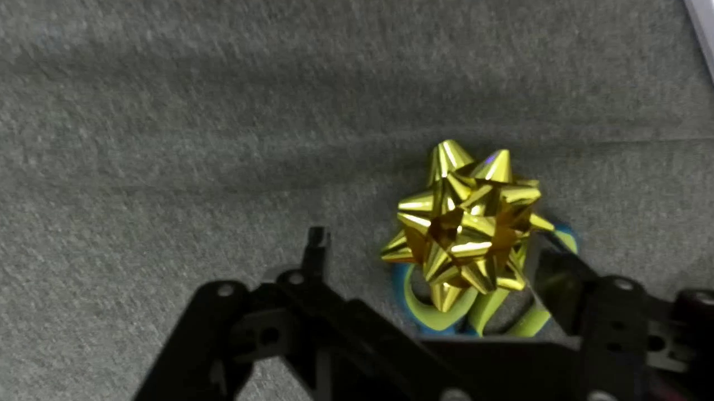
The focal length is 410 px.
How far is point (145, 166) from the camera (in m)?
0.170
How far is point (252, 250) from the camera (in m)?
0.189
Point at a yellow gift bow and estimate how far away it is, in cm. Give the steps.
Location: (469, 220)
Edges: (431, 292), (511, 168)
Apparent size = sqrt((511 - 431)^2 + (292 - 168)^2) = 148 px
Physical size ≈ 6.4 cm
Distance from the camera = focal length * physical size / apparent size = 410 * 6.4 / 148 = 17.7 cm
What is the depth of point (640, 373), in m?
0.076
